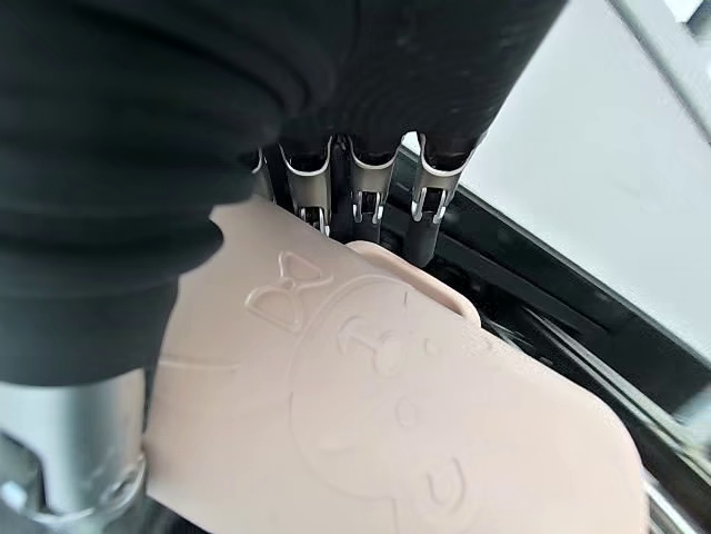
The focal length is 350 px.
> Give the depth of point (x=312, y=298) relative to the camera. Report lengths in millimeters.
94 mm
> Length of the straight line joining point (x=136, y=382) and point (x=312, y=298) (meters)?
0.044 m
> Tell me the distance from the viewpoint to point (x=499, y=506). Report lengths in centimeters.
9.4 cm
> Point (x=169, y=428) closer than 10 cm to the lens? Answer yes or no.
yes
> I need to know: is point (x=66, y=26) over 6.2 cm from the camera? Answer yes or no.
no
